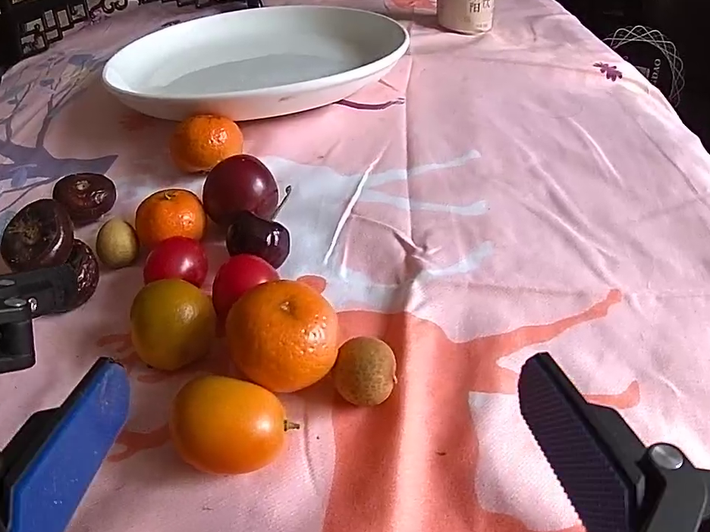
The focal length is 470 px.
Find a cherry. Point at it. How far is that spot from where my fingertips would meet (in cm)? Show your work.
Where the fingertips would meet: pixel (331, 355), depth ≈ 12.9 cm
Cherry: pixel (257, 239), depth ≈ 21.1 cm
Forward = object depth − fingertip depth = 21.1 − 12.9 = 8.2 cm
Right of the fingertips ≈ -3.3 cm
Down from the fingertips ≈ -3.1 cm
Straight-line distance = √(forward² + right² + down²) = √(8.2² + (-3.3)² + (-3.1)²) = 9.4 cm
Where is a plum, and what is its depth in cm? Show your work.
Pixel: (239, 189)
Opposite edges: (201, 196), (277, 183)
Apparent span = √((277 − 201)² + (196 − 183)²) = 77 px
True span ≈ 4.0 cm
Distance from the camera = focal length × true span ÷ apparent span = 470 × 4.0 ÷ 77 = 24.4 cm
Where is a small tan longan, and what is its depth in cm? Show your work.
Pixel: (366, 369)
Opposite edges: (364, 336), (364, 407)
Apparent span = 407 − 336 = 71 px
True span ≈ 2.6 cm
Distance from the camera = focal length × true span ÷ apparent span = 470 × 2.6 ÷ 71 = 17.2 cm
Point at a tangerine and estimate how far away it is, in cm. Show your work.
Pixel: (281, 334)
Opposite edges: (228, 354), (338, 317)
Apparent span = √((338 − 228)² + (354 − 317)²) = 116 px
True span ≈ 4.0 cm
Distance from the camera = focal length × true span ÷ apparent span = 470 × 4.0 ÷ 116 = 16.2 cm
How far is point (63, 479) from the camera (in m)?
0.071
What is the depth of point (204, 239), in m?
0.242
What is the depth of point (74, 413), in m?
0.080
